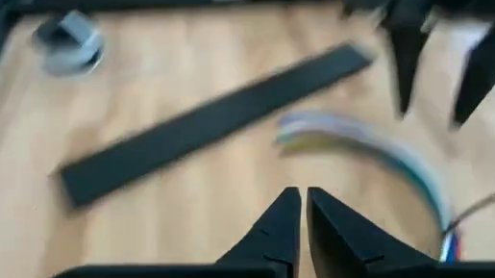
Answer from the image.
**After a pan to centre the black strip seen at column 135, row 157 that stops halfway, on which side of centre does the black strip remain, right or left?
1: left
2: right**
1

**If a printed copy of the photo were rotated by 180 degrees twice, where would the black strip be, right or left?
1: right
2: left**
2

